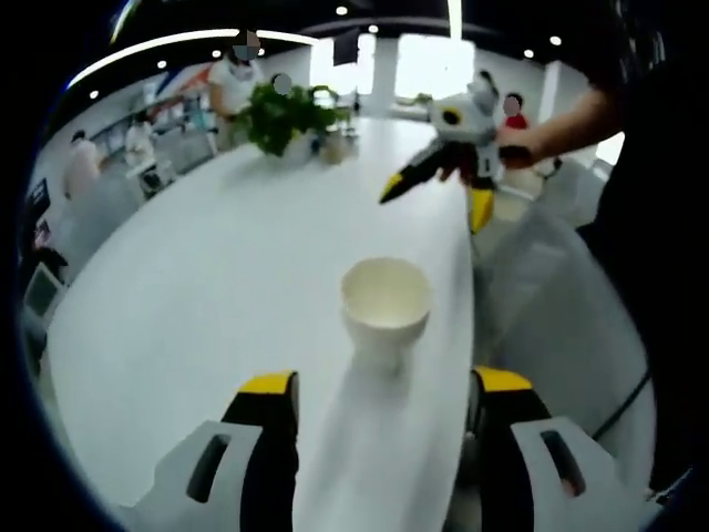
Input: Is it more than 200 millimetres from the camera to the spot at <216, 340>? Answer yes or no.
Output: Yes.
Input: distance camera the spot at <411, 461>
Output: 174 millimetres.
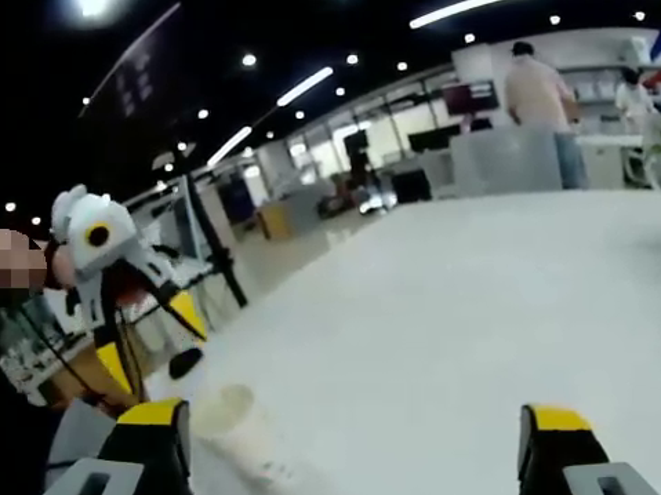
Input: Is it more than 300 millimetres from the camera to the spot at <323, 308>? Answer yes or no.
Output: Yes.
Input: distance camera the spot at <549, 286>
Output: 378 millimetres.
